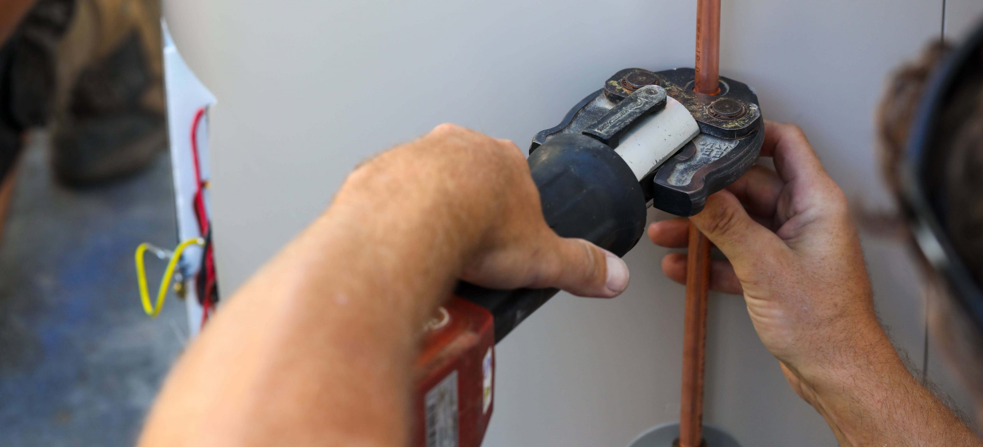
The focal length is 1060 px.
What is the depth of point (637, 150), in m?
0.431
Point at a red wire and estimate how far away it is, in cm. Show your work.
Position in the image: (202, 216)
Endpoints: (195, 113), (202, 326)
Span in pixels = sqrt((202 - 195)^2 + (326 - 113)^2) = 213 px
Real span ≈ 13.7 cm
Distance from the camera = focal length * real span / span in pixels = 1060 * 13.7 / 213 = 68.2 cm
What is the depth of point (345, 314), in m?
0.319
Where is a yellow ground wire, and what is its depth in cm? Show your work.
Position in the image: (166, 273)
Endpoints: (144, 311), (188, 239)
Span in pixels = sqrt((188 - 144)^2 + (311 - 239)^2) = 84 px
Real span ≈ 5.6 cm
Distance from the camera = focal length * real span / span in pixels = 1060 * 5.6 / 84 = 70.7 cm
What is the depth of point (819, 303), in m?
0.489
